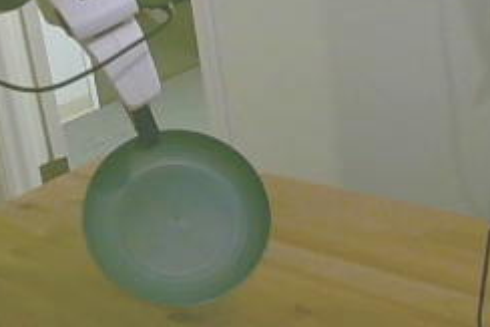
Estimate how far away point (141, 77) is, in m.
0.71
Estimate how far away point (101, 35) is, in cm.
69.8
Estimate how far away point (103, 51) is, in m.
0.69
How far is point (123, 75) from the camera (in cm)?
70.0
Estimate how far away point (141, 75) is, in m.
0.71
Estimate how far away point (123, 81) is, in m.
0.70
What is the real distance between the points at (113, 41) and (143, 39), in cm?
2.7
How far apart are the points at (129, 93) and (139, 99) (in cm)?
1.2
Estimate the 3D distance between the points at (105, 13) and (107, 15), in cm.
0.2
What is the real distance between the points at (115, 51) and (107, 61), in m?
0.01
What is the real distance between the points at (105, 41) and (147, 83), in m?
0.06
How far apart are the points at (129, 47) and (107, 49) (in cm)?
2.0
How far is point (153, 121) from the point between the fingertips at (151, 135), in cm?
2.5
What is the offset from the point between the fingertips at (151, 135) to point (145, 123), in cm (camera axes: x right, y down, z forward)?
-0.4, -1.5, -2.2
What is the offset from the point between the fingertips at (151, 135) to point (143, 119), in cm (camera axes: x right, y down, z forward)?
-0.5, -2.0, -2.6
